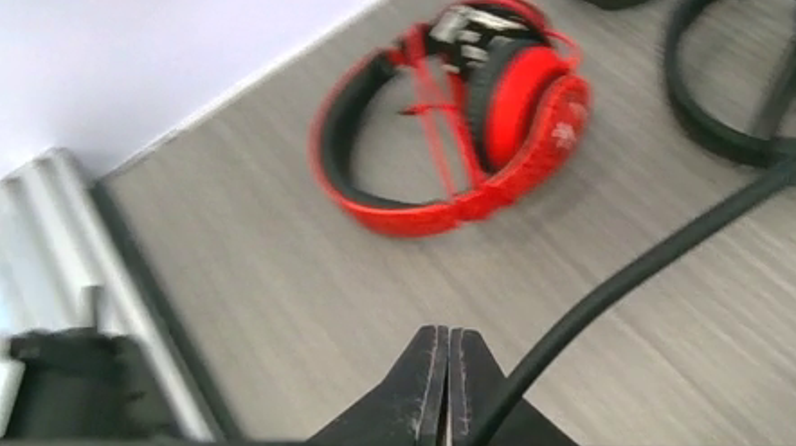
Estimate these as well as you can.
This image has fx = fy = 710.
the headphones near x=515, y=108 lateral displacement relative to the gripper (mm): 35 right
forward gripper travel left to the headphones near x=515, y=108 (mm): 260
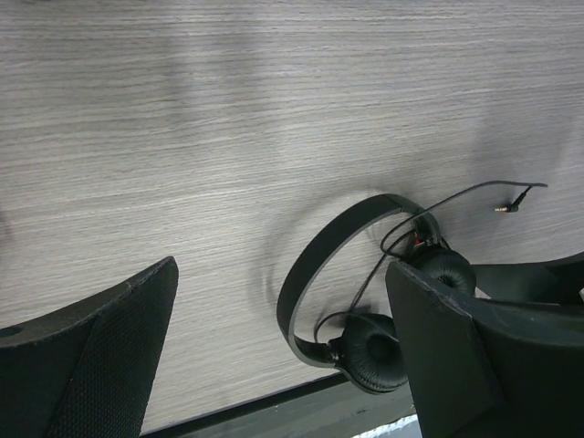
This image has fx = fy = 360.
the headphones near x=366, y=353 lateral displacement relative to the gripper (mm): 67 right
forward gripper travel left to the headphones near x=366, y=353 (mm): 27
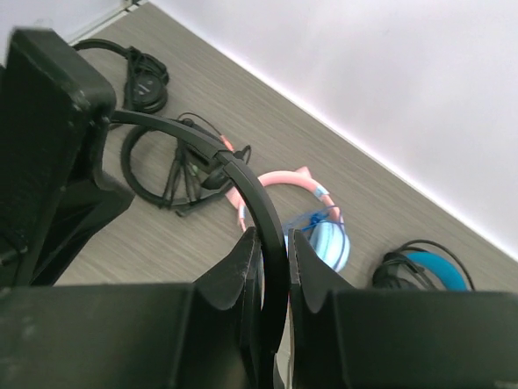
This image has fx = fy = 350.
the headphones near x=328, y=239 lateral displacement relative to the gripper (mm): 74 right
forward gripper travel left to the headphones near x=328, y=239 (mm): 208
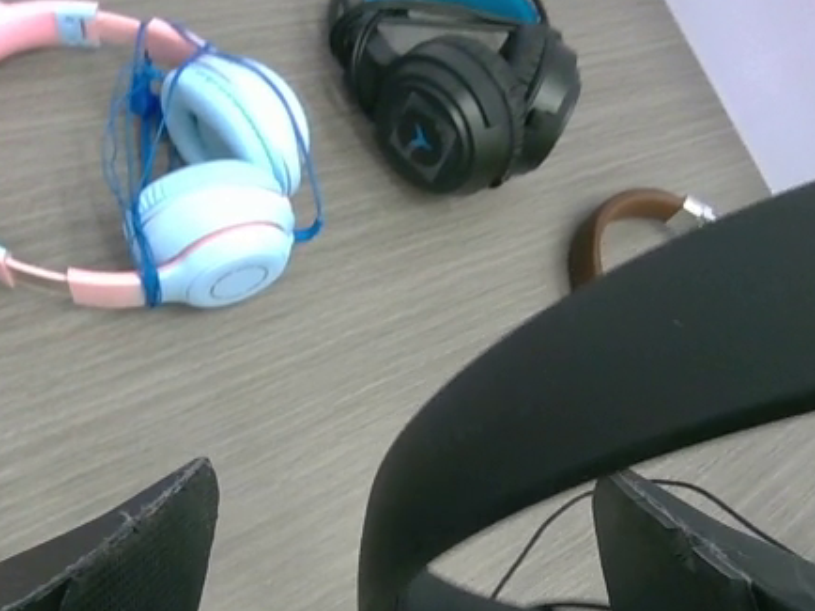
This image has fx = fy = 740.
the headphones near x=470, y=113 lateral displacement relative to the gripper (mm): 32 right
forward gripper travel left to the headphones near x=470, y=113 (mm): 332
